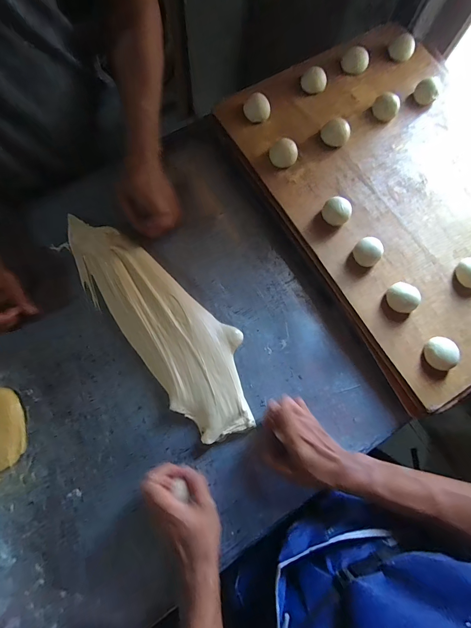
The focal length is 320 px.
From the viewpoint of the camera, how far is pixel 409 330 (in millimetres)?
466

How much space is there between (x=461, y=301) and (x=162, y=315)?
1.488ft

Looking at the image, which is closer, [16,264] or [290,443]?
[290,443]

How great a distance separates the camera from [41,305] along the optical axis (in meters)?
0.477

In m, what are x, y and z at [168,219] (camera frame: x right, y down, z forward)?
(-0.107, -0.150, 0.505)

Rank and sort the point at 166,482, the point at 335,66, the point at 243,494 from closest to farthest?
the point at 166,482, the point at 243,494, the point at 335,66

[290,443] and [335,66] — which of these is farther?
[335,66]

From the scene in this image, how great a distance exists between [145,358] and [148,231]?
20.2 cm

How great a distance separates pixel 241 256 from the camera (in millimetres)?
525

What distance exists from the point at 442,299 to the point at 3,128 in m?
0.694

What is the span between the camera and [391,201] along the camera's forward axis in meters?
0.517

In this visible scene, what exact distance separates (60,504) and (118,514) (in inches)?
3.06

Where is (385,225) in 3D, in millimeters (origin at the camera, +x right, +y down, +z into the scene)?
(240, -142, 506)

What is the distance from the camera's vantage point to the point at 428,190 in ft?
1.728

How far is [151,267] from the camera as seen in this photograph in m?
0.498

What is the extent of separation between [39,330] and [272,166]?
1.465 ft

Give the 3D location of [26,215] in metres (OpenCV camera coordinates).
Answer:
(-0.340, -0.160, 0.513)

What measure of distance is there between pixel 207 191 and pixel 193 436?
44.9 centimetres

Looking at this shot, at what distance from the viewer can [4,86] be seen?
423mm

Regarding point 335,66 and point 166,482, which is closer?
point 166,482

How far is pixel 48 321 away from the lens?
1.570 ft

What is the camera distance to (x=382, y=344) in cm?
45.8

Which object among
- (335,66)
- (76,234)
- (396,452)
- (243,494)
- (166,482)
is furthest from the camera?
(396,452)
